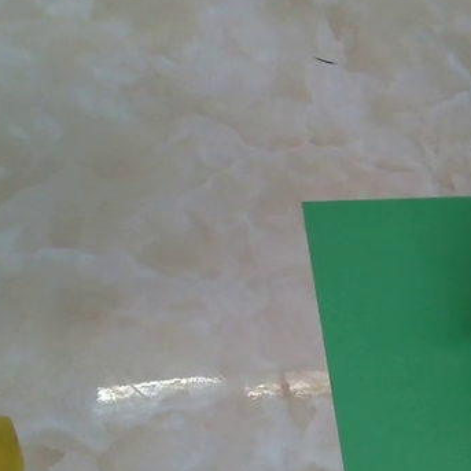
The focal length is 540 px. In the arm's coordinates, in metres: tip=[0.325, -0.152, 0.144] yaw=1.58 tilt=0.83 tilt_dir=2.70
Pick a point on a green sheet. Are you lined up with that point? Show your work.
Green sheet: at (433, 286)
Going straight down, the gripper lands at: (140, 417)
Offset right in the picture ≈ 0.141 m
Offset up in the picture ≈ 0.063 m
Picture right, in the arm's axes = (cos(yaw), sin(yaw)) = (cos(1.58), sin(1.58)) = (-0.009, 1.000)
Picture up, in the arm's axes = (-sin(yaw), cos(yaw)) = (-1.000, -0.009)
Move = offset right · picture right + offset up · picture up = 0.141 · (-0.009, 1.000) + 0.063 · (-1.000, -0.009) = (-0.064, 0.140) m
Goal = tip + move = (0.325, -0.152) + (-0.064, 0.140) = (0.261, -0.012) m
Length of the move = √((-0.064)² + 0.140²) = 0.154 m
Lined up (within 0.02 m)? 0.154 ≥ 0.02, so no
